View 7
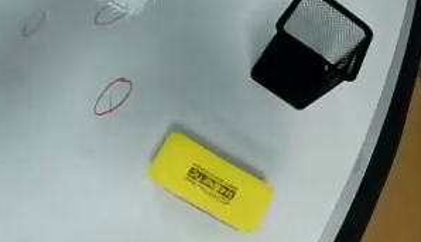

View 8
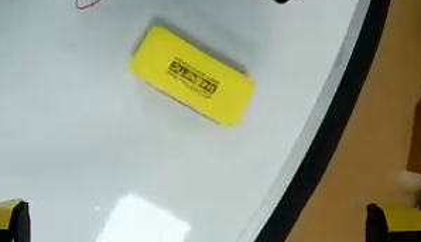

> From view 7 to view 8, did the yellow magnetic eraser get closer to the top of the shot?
yes
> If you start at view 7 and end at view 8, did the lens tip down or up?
down
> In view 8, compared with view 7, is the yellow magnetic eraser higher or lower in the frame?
higher
